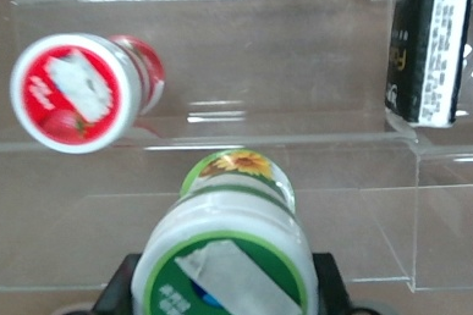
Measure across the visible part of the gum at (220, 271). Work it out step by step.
Real span ≈ 5.0 cm
Edges: (134, 279), (313, 264)
Span in the image = √((313 - 134)² + (279 - 264)²) = 180 px
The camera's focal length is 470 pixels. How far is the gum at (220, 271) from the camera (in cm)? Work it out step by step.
Depth = focal length × real span / span in the image = 470 × 5.0 / 180 = 13.1 cm
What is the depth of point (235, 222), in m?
0.13
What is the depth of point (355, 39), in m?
0.37
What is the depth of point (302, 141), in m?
0.24
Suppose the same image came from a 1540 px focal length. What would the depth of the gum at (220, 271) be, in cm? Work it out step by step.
Depth = focal length × real span / span in the image = 1540 × 5.0 / 180 = 42.8 cm
